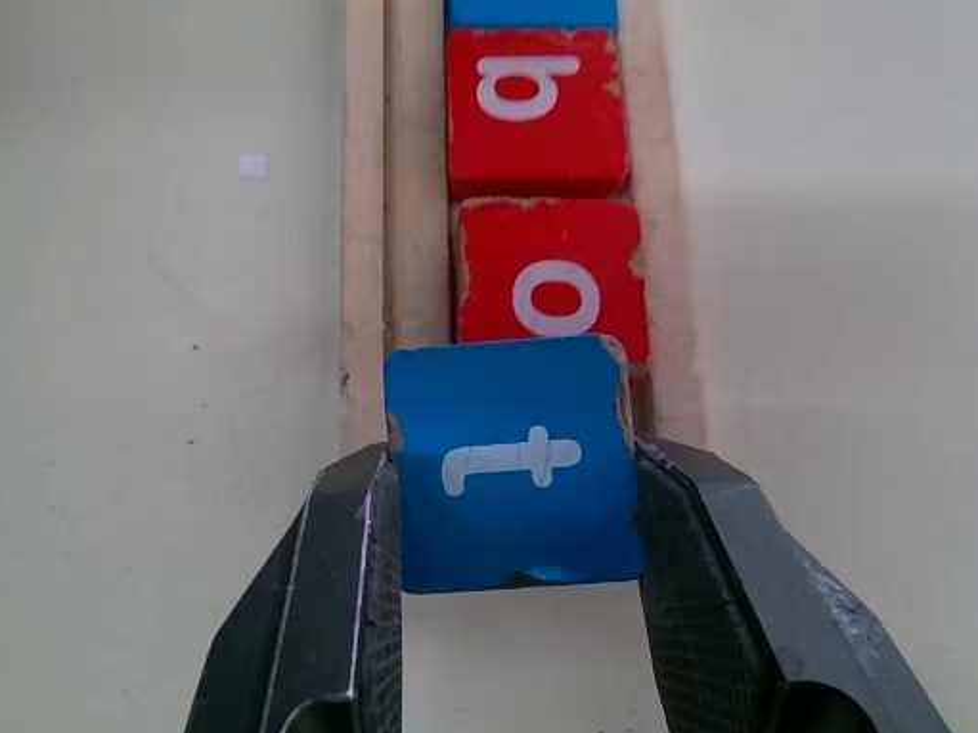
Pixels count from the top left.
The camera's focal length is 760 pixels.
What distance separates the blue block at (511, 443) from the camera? 9.4 cm
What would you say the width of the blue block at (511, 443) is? 2.9 cm
